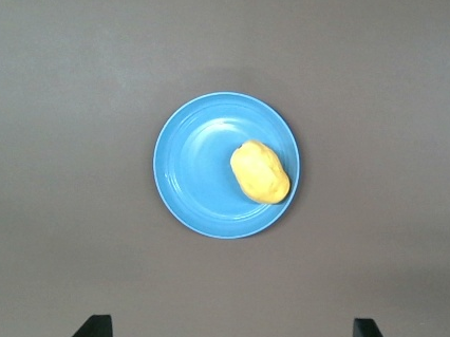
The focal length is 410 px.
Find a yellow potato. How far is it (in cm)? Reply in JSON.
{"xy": [262, 178], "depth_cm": 52.4}
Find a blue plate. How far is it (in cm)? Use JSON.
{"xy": [195, 181], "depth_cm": 57.2}
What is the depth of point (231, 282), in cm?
59.3
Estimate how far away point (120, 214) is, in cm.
59.6
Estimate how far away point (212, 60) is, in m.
0.562
